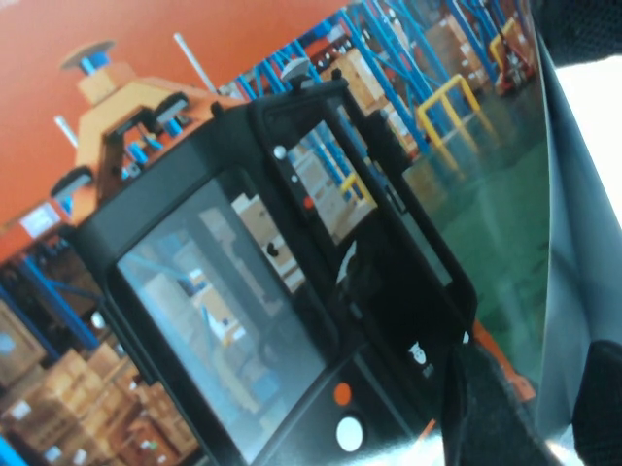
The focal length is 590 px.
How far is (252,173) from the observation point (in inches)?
5.38

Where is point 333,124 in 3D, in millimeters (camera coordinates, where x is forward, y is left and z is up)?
(151, -7, 30)

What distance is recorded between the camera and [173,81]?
0.419 ft

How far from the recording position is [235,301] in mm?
130

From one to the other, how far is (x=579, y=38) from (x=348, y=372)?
8.9 cm

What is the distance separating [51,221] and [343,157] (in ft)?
0.240

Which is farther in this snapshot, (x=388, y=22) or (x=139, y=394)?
(x=388, y=22)

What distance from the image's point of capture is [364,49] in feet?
0.516

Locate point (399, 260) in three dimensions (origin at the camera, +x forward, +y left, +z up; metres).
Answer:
(0.158, -0.025, -0.006)

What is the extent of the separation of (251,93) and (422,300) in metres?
0.072

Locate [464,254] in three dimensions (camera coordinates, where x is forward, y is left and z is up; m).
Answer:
(0.168, -0.045, -0.004)

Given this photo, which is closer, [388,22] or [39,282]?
[39,282]

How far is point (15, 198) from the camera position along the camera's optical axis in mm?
107

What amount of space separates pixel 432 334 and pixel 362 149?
5.5 centimetres

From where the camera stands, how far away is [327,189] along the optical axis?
148mm

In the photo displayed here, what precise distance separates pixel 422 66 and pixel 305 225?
0.196 feet

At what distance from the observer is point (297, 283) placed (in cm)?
14.0

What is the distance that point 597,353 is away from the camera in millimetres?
107

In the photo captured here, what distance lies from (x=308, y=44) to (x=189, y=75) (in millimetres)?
35

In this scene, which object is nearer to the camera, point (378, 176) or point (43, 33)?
point (43, 33)

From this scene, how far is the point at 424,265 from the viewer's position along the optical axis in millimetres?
163
